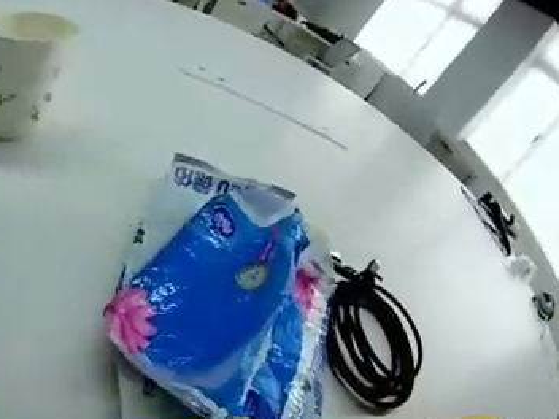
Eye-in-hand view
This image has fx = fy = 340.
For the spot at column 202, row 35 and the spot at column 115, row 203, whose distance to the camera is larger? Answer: The spot at column 202, row 35, it's more distant.
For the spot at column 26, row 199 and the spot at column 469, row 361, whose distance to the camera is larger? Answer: The spot at column 469, row 361, it's more distant.
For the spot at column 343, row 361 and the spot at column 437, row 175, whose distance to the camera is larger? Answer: The spot at column 437, row 175, it's more distant.
